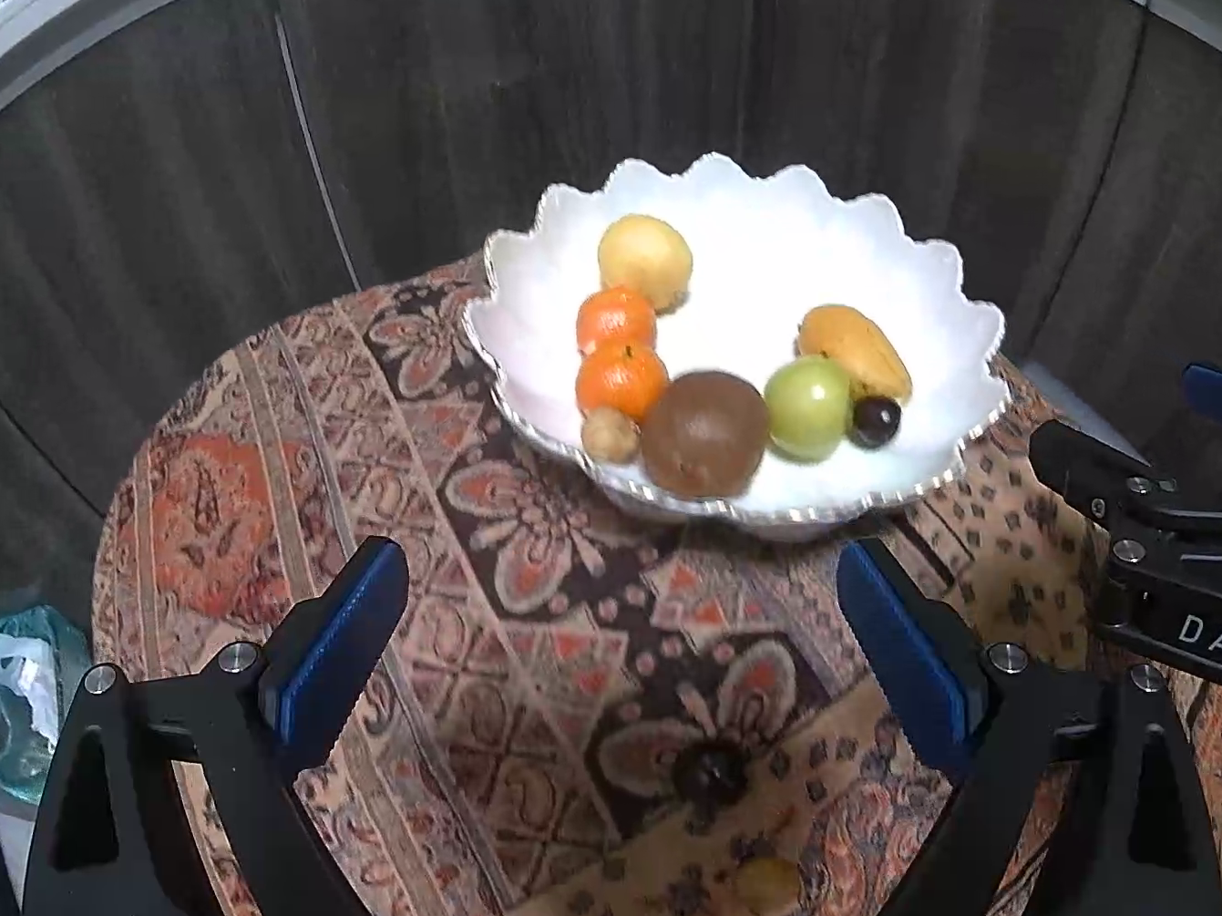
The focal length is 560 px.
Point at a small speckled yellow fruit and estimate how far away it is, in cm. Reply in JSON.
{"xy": [641, 253], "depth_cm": 32.2}
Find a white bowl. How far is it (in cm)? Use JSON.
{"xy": [777, 250], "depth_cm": 36.8}
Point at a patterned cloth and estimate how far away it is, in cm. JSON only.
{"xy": [494, 801], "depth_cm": 17.0}
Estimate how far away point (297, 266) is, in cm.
41.9
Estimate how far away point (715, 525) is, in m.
0.260
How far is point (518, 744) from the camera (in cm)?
18.8
